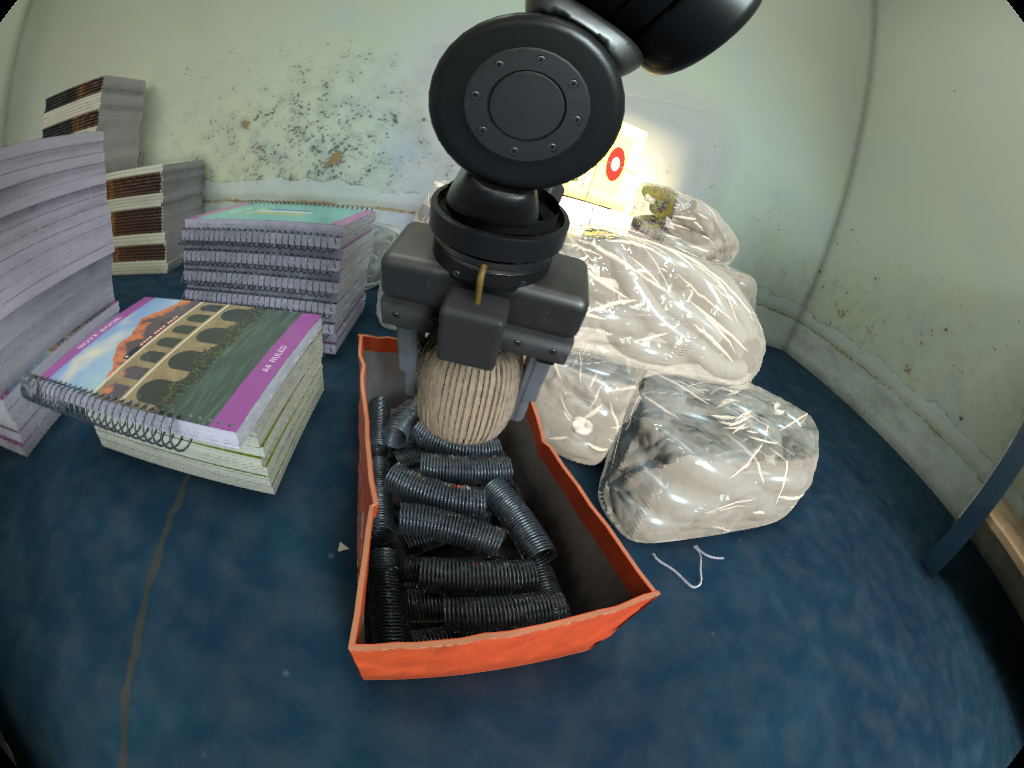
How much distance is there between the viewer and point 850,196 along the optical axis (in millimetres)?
1001

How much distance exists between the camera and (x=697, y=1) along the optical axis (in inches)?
2.59

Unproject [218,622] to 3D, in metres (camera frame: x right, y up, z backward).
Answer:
(-0.227, -0.185, -0.188)

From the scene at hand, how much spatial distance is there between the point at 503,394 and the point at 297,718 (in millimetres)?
278

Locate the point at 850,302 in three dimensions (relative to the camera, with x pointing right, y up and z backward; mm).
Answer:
(1365, 329, -1066)

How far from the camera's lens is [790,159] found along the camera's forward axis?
0.951m

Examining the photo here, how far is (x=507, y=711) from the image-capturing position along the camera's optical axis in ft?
0.663

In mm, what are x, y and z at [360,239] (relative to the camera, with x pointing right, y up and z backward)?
(-247, 236, -552)

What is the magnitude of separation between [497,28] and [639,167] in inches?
42.94

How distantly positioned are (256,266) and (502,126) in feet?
1.702

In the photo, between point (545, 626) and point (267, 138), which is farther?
point (267, 138)

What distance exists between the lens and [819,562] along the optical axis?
14.72 inches

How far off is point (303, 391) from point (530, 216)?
35.7 cm

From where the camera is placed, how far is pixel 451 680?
21.6 cm

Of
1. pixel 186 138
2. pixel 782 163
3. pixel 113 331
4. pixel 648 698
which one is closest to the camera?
pixel 648 698

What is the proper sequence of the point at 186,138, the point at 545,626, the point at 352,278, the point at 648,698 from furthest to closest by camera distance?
1. the point at 186,138
2. the point at 352,278
3. the point at 648,698
4. the point at 545,626

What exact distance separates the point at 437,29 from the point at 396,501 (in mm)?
1095

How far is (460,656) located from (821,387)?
1.565m

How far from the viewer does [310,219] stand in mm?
463

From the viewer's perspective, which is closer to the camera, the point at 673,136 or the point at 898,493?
the point at 898,493

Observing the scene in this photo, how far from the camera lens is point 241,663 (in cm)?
17.0

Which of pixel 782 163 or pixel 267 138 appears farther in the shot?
pixel 782 163

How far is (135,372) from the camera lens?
8.65 inches
